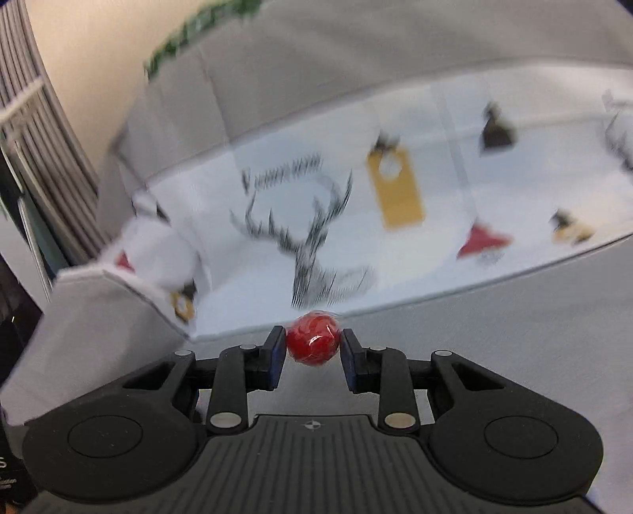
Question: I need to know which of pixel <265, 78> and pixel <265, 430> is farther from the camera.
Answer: Pixel <265, 78> is further away.

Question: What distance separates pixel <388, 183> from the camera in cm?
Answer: Estimated at 40.0 centimeters.

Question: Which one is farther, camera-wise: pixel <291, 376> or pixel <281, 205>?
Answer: Pixel <281, 205>.

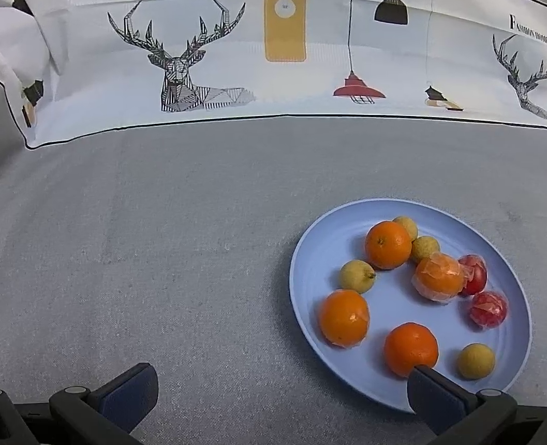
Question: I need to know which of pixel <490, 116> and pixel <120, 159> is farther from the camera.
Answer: Pixel <490, 116> is further away.

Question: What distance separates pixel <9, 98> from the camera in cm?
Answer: Estimated at 35.5 centimeters.

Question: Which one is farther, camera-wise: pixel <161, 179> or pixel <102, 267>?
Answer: Pixel <161, 179>.

